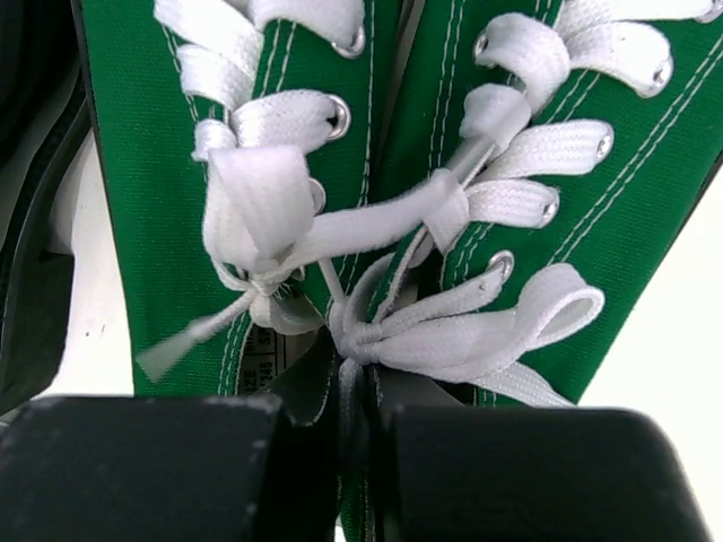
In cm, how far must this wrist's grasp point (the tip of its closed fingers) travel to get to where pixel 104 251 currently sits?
11.2

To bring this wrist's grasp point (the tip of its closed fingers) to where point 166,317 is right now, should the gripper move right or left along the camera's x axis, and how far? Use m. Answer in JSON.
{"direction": "left", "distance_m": 0.050}

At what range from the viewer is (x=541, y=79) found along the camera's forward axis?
88mm

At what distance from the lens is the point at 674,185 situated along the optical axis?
0.346 ft

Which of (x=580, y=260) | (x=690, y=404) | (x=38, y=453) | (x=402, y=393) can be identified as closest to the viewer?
(x=38, y=453)

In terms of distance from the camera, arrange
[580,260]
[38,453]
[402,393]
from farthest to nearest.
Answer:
[580,260]
[402,393]
[38,453]

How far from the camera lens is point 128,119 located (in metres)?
0.11

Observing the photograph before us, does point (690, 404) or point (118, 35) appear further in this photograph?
point (690, 404)

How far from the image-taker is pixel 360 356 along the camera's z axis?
100 millimetres

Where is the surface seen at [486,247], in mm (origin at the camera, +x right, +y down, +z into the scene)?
(27, -5, 99)

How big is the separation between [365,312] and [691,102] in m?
0.09

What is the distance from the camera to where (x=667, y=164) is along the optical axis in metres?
0.10

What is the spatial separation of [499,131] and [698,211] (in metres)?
0.10

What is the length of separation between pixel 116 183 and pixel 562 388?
13.0 centimetres

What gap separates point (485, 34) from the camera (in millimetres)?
93

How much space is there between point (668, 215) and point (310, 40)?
9.5cm

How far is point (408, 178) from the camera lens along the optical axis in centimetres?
11.1

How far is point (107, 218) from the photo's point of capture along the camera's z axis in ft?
0.58

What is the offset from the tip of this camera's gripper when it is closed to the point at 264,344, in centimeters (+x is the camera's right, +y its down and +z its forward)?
(-2.5, 0.3, -2.6)

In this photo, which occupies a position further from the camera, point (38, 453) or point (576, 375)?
point (576, 375)

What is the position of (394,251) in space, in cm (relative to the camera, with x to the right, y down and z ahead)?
(0.7, -0.4, 10.2)

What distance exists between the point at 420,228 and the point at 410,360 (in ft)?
0.10

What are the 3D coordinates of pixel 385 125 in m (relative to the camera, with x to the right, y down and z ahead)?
(0.006, -0.036, 0.109)

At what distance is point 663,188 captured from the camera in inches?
4.12

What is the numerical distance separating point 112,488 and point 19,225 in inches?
6.78

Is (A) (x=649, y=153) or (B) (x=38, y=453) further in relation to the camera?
(A) (x=649, y=153)

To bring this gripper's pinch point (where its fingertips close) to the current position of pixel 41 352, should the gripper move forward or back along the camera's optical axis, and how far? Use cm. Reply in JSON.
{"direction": "forward", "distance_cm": 3.7}
